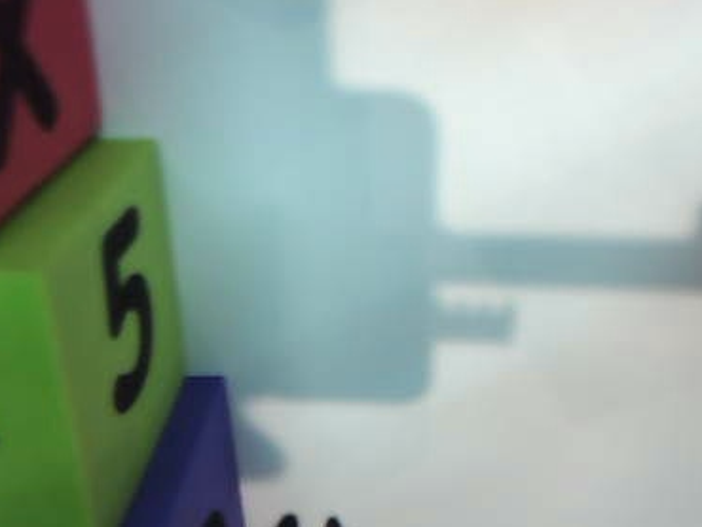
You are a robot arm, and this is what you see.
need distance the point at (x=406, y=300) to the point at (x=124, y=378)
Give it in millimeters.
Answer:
Approximately 52 mm
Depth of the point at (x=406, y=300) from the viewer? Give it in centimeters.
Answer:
Approximately 16.2 cm
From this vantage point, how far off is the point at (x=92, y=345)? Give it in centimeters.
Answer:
Approximately 12.6 cm
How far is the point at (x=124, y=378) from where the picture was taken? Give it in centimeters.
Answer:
Approximately 13.9 cm
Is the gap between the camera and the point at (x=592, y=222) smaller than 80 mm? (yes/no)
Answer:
No
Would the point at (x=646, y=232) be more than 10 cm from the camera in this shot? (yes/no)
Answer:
Yes
